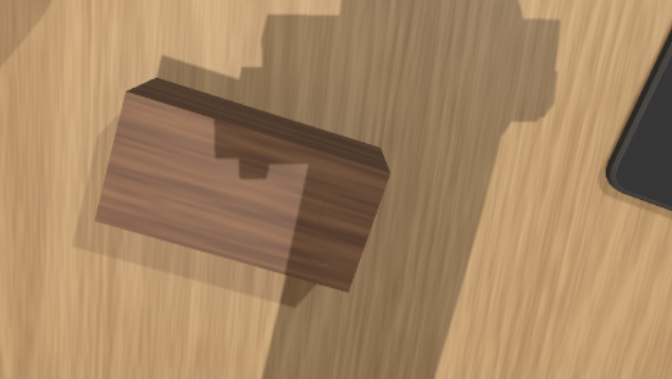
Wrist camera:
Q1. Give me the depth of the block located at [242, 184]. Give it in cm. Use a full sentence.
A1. In camera coordinates, the block located at [242, 184] has a depth of 25.3 centimetres.

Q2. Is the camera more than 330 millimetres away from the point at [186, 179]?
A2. No.

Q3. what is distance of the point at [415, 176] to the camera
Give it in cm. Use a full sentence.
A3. The point at [415, 176] appears at a camera distance of 30.0 centimetres.

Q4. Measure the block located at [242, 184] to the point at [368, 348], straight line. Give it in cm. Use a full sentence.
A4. Measured point to point, the block located at [242, 184] and the point at [368, 348] are 12.2 centimetres apart.

